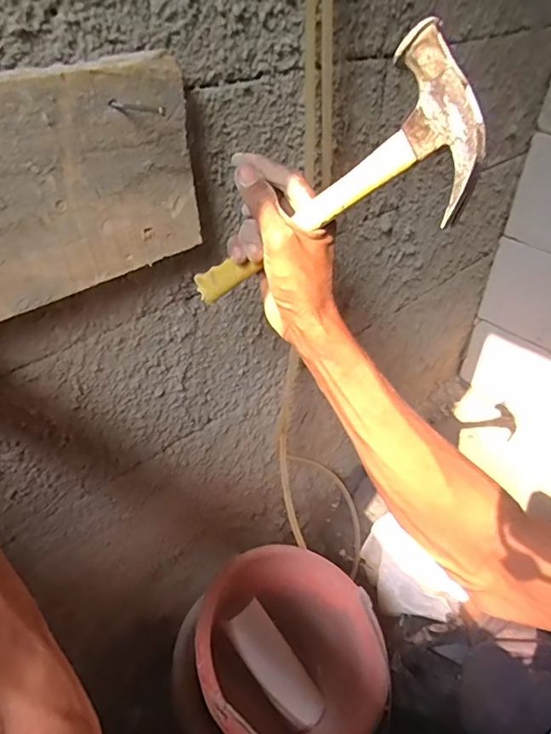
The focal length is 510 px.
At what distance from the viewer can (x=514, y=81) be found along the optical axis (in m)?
0.805

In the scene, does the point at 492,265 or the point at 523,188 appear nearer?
the point at 523,188

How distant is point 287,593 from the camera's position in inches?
27.96

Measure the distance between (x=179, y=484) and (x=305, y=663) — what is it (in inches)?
11.78

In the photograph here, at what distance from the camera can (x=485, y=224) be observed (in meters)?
1.003

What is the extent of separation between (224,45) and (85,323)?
27.8 centimetres

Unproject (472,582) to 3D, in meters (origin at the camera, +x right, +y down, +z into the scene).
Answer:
(0.153, 0.168, 0.397)

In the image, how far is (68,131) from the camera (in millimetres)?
364

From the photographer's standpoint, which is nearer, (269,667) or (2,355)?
(2,355)

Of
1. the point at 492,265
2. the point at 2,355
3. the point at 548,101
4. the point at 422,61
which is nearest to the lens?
the point at 422,61

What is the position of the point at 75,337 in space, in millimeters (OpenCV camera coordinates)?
(-190, -28, 483)

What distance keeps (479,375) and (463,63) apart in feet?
2.379

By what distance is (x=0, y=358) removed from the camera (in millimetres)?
443

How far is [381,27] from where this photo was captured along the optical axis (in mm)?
563

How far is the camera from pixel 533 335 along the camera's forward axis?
109.8 cm

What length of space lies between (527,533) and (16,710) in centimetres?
33.5

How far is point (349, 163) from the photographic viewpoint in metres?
0.626

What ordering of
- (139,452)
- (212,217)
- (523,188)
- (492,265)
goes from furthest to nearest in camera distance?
(492,265) → (523,188) → (139,452) → (212,217)

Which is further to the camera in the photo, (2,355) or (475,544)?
(2,355)

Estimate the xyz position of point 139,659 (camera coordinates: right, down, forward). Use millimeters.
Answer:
(-204, 440, 766)

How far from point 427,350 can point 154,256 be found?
0.765m

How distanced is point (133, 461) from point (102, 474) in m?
0.042

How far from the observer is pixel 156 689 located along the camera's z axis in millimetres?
757
